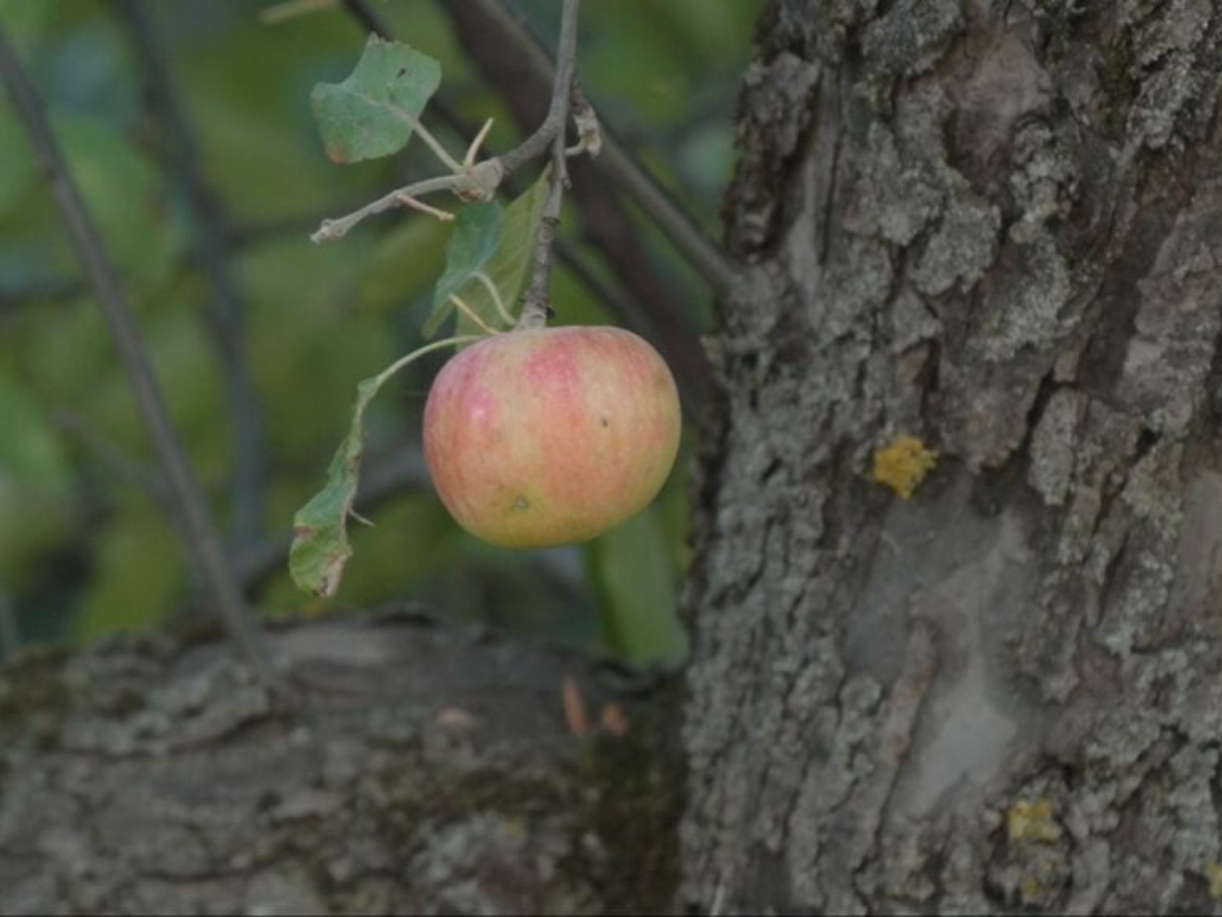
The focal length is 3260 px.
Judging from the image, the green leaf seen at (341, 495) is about 0.07 m long.
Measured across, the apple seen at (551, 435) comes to 0.07 m.
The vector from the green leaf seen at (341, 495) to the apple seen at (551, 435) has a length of 0.06 m.
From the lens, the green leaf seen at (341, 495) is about 0.87 m away.
